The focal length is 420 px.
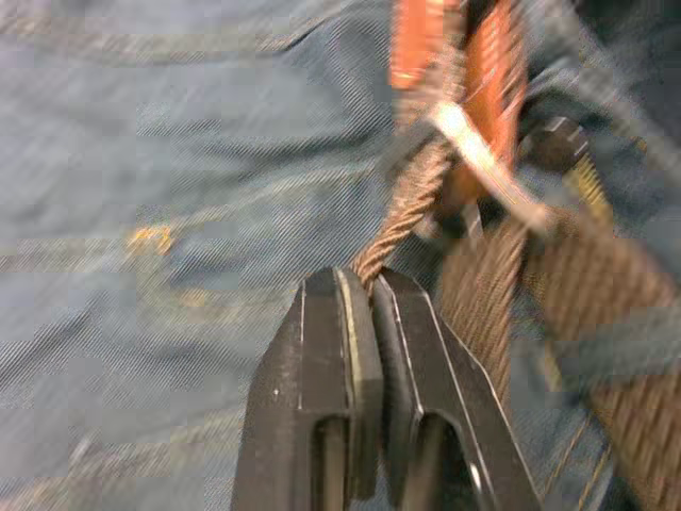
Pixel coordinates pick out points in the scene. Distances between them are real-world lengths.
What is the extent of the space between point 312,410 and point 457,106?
6.8 cm

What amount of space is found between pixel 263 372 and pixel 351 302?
1.9cm

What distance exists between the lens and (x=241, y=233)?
0.482 feet

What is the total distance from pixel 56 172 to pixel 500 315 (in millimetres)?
177

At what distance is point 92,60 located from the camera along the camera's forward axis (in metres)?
0.179

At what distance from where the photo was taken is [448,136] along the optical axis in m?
0.088

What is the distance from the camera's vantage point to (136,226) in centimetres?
15.9

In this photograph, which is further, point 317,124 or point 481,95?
point 317,124

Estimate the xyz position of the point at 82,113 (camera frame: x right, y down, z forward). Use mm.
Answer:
(-107, -58, 175)

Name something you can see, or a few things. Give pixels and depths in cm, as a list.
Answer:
- buckle (484,164): 8.4 cm

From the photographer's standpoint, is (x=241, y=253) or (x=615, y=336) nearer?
(x=615, y=336)

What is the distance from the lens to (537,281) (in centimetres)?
9.9

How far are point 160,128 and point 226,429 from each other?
0.118 meters

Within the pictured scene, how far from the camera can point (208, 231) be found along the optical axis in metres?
0.150

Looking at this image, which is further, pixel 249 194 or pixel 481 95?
pixel 249 194

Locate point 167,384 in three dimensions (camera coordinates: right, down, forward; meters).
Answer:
(-0.059, 0.046, 0.145)

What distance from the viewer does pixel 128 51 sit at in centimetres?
17.9

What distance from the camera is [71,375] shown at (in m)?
0.154
